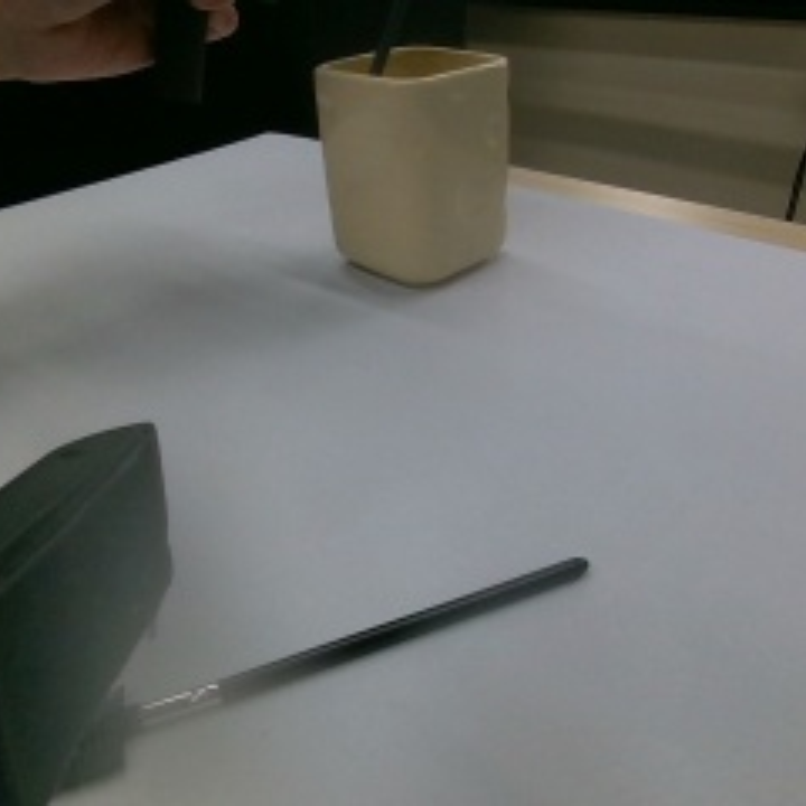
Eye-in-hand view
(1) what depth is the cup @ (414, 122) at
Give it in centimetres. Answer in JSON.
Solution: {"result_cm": 34.7}
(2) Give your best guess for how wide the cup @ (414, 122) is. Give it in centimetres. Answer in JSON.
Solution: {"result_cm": 9.6}
